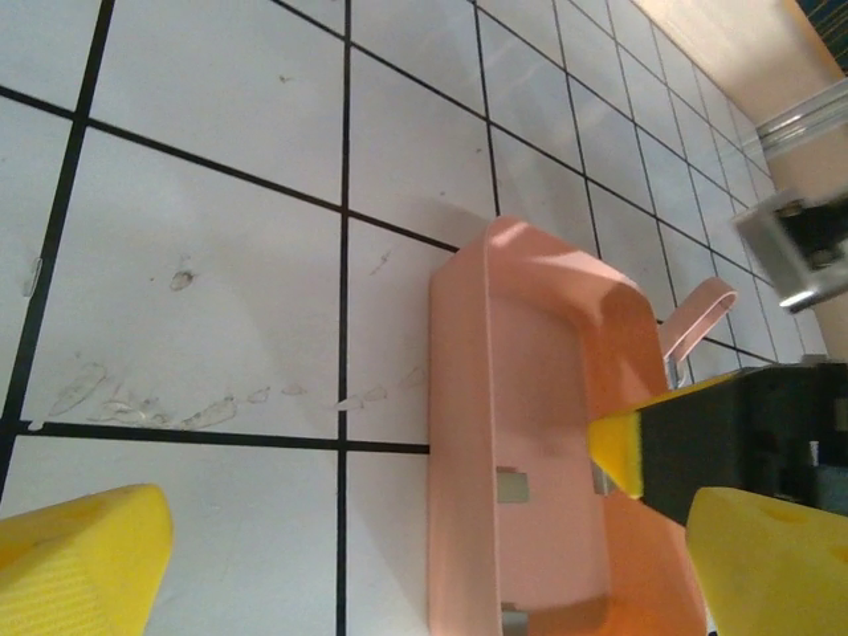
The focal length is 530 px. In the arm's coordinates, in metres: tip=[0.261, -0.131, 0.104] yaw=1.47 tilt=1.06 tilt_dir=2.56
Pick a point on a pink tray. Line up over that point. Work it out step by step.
Pink tray: at (546, 343)
Where the gripper would land: (231, 530)
Offset right in the image ≈ 0.159 m
Offset up in the image ≈ 0.101 m
Image right, in the arm's axes = (cos(yaw), sin(yaw)) = (cos(1.47), sin(1.47)) = (0.101, 0.995)
Image up, in the arm's axes = (-sin(yaw), cos(yaw)) = (-0.995, 0.101)
Move = offset right * image right + offset up * image up = 0.159 * (0.101, 0.995) + 0.101 * (-0.995, 0.101) = (-0.084, 0.168) m
Goal = tip + move = (0.261, -0.131) + (-0.084, 0.168) = (0.177, 0.037) m
Length of the move = sqrt((-0.084)^2 + 0.168^2) = 0.188 m
Lined up before the move (within 0.02 m)? 0.188 >= 0.02, so no
